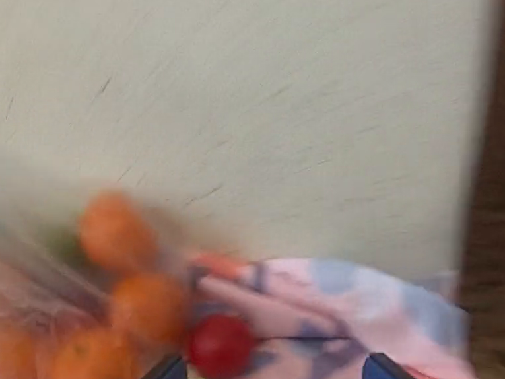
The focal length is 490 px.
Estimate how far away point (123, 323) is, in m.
0.177
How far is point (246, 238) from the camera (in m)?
0.218
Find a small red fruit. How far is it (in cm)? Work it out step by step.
Position in the image: (220, 356)
Endpoints: (190, 336), (250, 357)
Size in pixels = sqrt((250 - 190)**2 + (357 - 336)**2) = 64 px
Real size ~ 2.6 cm
Depth = focal length * real size / size in pixels = 490 * 2.6 / 64 = 19.9 cm
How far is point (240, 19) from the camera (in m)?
0.164
